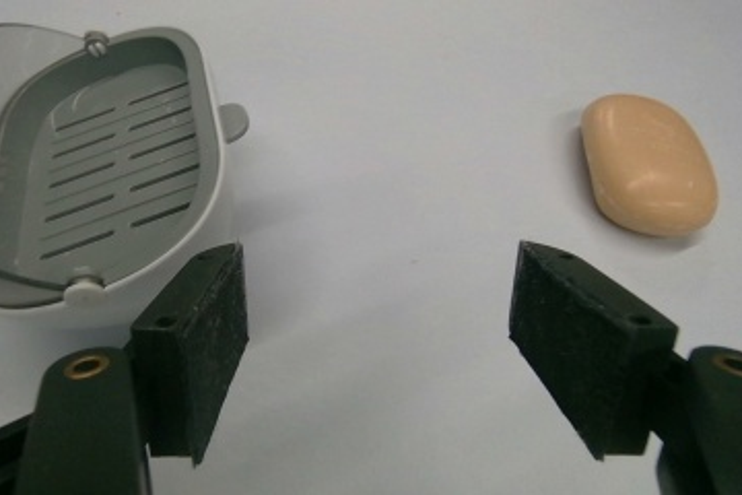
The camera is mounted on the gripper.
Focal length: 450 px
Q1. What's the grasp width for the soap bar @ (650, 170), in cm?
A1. 5.6 cm

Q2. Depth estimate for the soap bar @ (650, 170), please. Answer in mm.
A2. 203 mm

